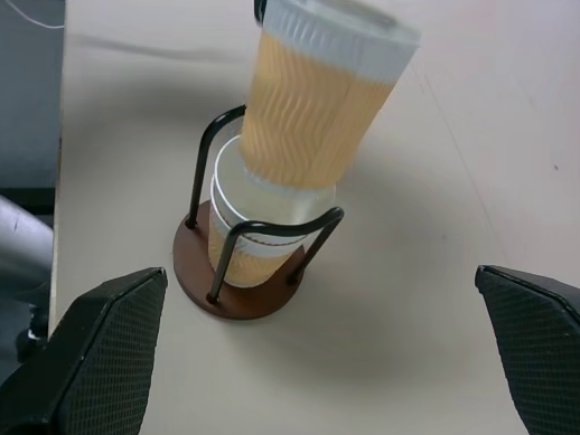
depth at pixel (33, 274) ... 0.460m
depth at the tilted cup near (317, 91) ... 0.173m
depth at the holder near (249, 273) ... 0.293m
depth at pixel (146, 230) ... 0.326m
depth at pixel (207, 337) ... 0.299m
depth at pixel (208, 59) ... 0.442m
